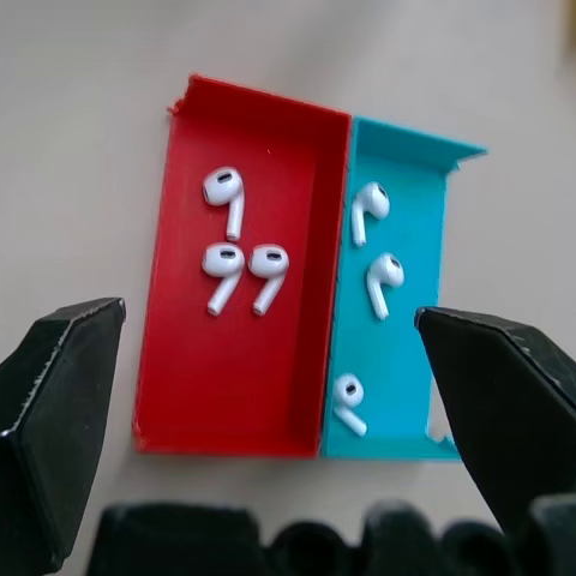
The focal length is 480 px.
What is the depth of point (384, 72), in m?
0.245
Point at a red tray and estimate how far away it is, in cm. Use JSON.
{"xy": [168, 361], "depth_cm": 20.5}
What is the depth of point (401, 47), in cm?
24.9
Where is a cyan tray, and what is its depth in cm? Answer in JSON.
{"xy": [407, 240], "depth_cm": 24.1}
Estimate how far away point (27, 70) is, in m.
0.199
